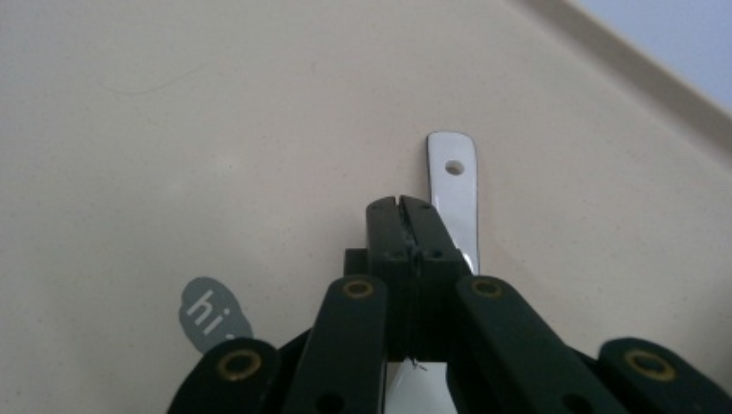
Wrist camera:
Q: What's the z-distance of point <608, 123> from the camera in mm? No need to be exact.
A: About 144 millimetres
Q: What's the z-distance of the shiny metal handle @ <453, 183> from the camera in mm? No need to be exact.
A: About 135 millimetres
Q: What's the z-distance of point <525, 244> from the camera in mm? No need to be exact.
A: About 128 millimetres
Q: What's the z-distance of point <681, 180> from the camera in mm? No need to be exact.
A: About 135 millimetres
Q: What's the z-distance of point <114, 204> from the camera in mm? No need to be exact.
A: About 136 millimetres
Q: What's the z-distance of point <140, 383> from the camera in mm? No need to be exact.
A: About 114 millimetres
Q: Measure the straight-line distance from the shiny metal handle @ <453, 183> to point <679, 190>. I need it in mm. No need to be exact.
A: About 81 millimetres
Q: In this photo, does point <580, 126> lie less than 240 millimetres from the point the shot was taken from?
A: Yes
